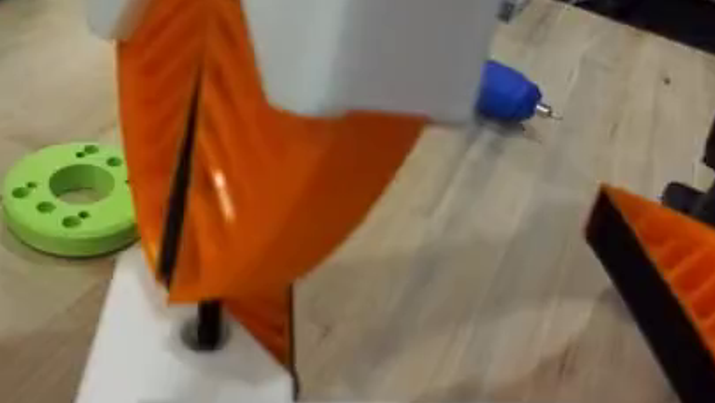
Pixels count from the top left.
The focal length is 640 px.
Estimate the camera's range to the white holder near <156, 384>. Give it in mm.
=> 116
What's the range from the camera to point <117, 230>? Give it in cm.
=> 35.4
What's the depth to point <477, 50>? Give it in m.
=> 0.108
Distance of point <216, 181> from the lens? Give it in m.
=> 0.114
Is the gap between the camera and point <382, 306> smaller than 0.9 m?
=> yes
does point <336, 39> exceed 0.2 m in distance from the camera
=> no
